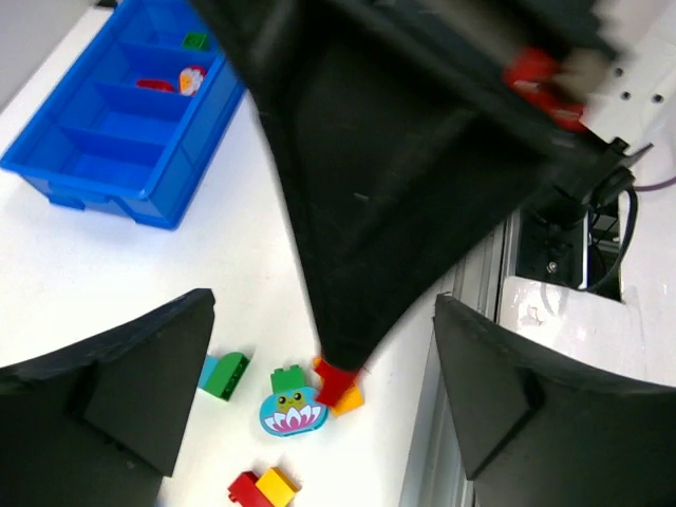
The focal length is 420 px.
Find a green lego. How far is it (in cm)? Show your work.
Pixel: (230, 367)
Edge pixels: (214, 395), (238, 353)
Size in the image = √((238 − 214)² + (395 − 353)²) = 48 px
Actual size ≈ 4.5 cm
Depth = focal length × actual size / size in the image = 420 × 4.5 / 48 = 39.4 cm
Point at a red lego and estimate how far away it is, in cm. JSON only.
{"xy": [243, 483], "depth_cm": 36.4}
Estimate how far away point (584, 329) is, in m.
0.44
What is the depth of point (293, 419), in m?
0.39
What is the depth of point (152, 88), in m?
0.55
